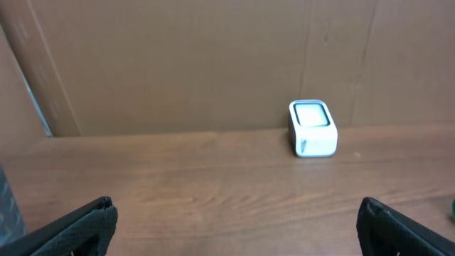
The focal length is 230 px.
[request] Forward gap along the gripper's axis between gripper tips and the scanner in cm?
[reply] approximately 38 cm
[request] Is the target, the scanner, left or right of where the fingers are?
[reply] right
